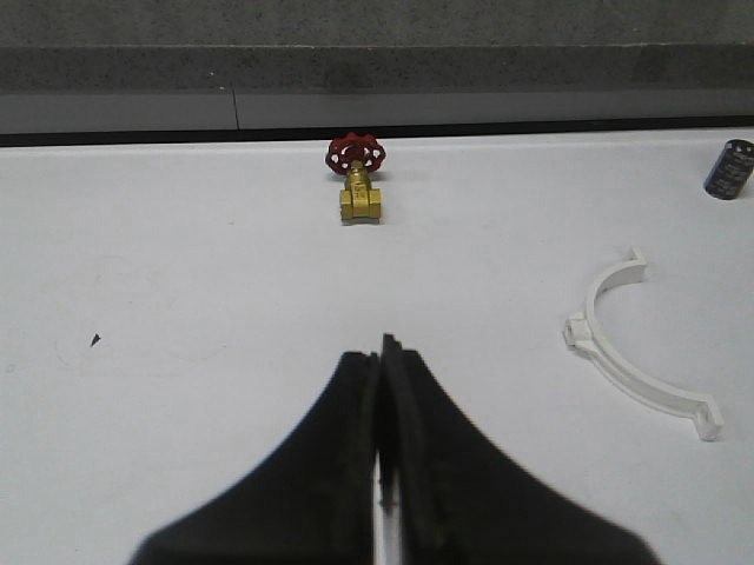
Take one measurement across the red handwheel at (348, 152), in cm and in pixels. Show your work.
Real size ≈ 5.0 cm
Edges: (327, 155), (383, 149)
Apparent size = √((383 − 327)² + (155 − 149)²) = 56 px
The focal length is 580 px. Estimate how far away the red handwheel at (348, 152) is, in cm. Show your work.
Distance from the camera = focal length × real size / apparent size = 580 × 5.0 / 56 = 51.8 cm
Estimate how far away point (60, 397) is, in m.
0.360
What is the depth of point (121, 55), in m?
0.483
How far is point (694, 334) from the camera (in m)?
0.412
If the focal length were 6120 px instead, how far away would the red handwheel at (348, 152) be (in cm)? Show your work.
Distance from the camera = focal length × real size / apparent size = 6120 × 5.0 / 56 = 546.4 cm
